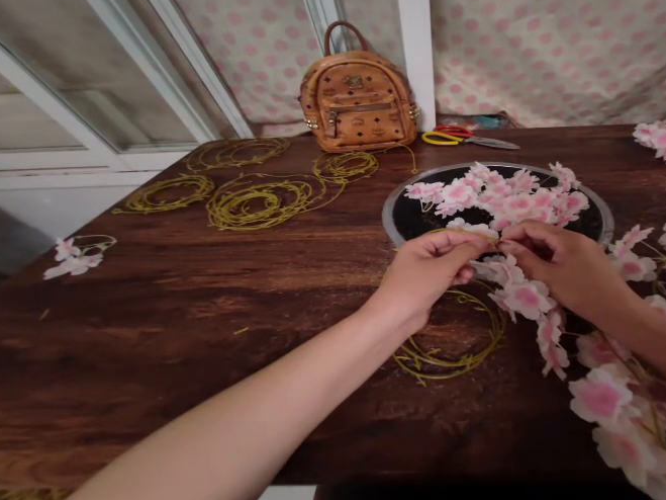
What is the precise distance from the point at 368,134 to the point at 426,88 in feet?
0.599

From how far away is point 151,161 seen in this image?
3.215 feet

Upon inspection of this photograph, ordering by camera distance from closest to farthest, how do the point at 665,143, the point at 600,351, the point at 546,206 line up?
the point at 600,351 → the point at 546,206 → the point at 665,143

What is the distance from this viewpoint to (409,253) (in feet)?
0.889

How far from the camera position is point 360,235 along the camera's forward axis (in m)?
0.427

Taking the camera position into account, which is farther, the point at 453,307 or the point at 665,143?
the point at 665,143

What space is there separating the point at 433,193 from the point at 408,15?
16.42 inches

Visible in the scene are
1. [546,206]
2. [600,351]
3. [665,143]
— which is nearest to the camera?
[600,351]

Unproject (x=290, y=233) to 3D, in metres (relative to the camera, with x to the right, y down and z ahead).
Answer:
(-0.053, -0.031, 0.464)

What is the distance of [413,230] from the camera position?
41.2 centimetres

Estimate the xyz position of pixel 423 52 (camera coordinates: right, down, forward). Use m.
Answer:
(0.148, -0.467, 0.487)

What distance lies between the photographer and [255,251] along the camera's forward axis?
0.454 meters

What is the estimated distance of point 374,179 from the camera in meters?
0.517

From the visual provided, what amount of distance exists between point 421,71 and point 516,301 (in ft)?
1.883

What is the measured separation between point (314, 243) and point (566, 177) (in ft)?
1.218

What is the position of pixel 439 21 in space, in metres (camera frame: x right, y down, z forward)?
(0.191, -0.593, 0.513)

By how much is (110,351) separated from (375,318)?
0.925ft

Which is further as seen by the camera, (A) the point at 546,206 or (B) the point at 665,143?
(B) the point at 665,143

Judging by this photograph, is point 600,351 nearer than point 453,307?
Yes

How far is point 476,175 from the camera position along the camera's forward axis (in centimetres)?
41.5

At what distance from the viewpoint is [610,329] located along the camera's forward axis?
7.53 inches

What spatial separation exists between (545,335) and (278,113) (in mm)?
828

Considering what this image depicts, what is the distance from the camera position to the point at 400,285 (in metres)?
0.247
